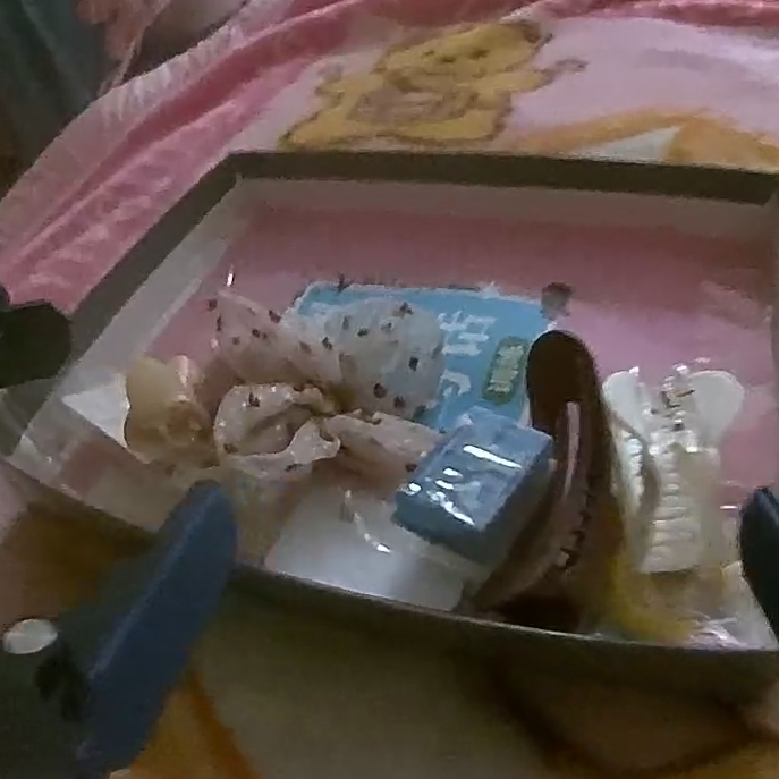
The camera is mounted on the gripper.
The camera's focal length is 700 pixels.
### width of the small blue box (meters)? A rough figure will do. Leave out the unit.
0.03

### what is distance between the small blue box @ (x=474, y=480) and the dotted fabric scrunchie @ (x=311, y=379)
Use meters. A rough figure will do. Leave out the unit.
0.08

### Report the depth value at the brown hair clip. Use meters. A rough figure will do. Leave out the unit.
0.22

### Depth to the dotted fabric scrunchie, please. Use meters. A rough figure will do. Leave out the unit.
0.23

